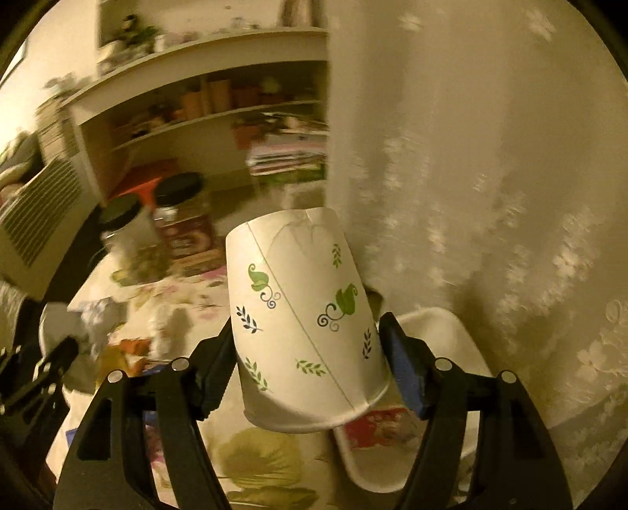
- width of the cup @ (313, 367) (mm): 60
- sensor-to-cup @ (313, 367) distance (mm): 83
